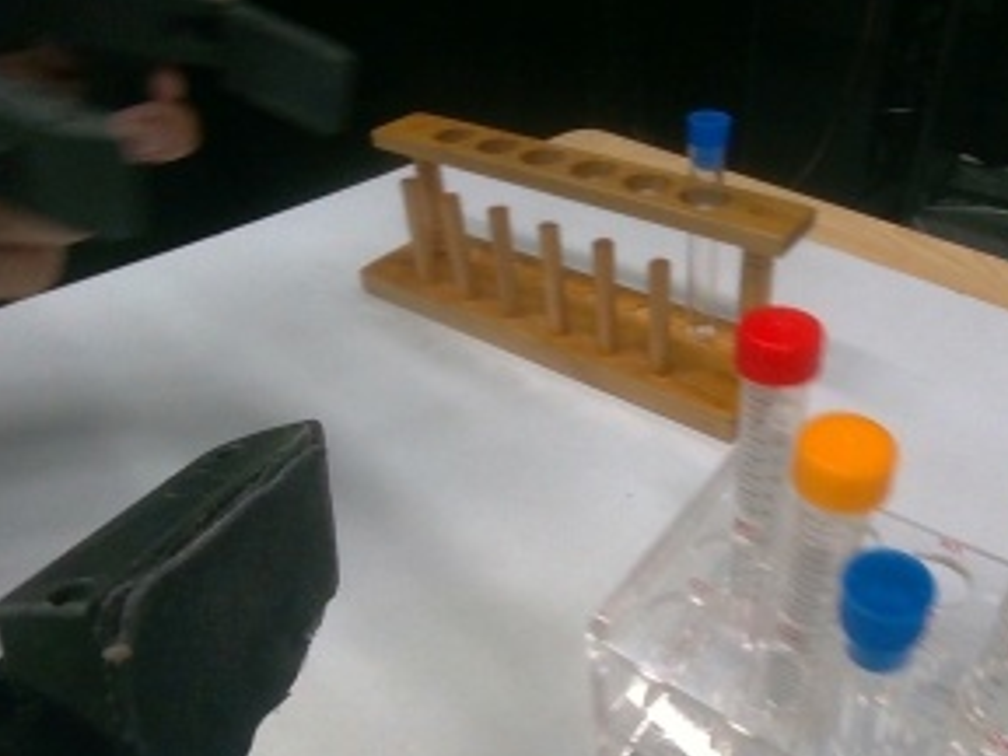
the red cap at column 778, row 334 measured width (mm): 19
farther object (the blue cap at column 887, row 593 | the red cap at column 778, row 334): red cap
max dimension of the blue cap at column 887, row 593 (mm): 21
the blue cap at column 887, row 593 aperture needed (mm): 14
